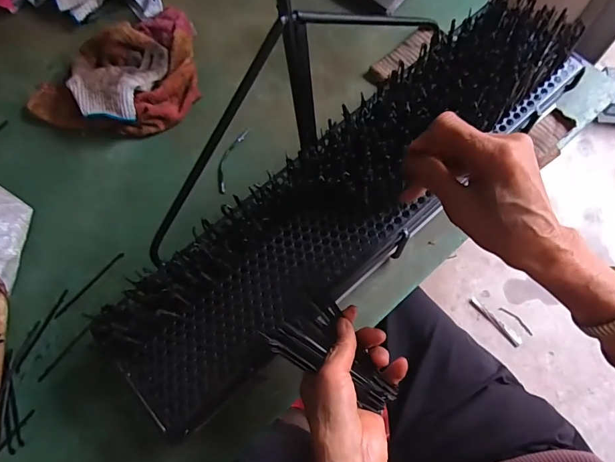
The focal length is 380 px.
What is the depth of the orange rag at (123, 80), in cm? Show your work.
Edge pixels: (27, 110), (194, 54)
Actual size ≈ 24.8 cm
Size in pixels = √((194 − 27)² + (110 − 54)²) = 176 px
Distance = focal length × actual size / size in pixels = 380 × 24.8 / 176 = 53.5 cm
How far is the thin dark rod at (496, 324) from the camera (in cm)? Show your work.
Edge pixels: (470, 297), (520, 345)
Actual size ≈ 18.8 cm
Size in pixels = √((520 − 470)² + (345 − 297)²) = 69 px
Distance = focal length × actual size / size in pixels = 380 × 18.8 / 69 = 103.5 cm
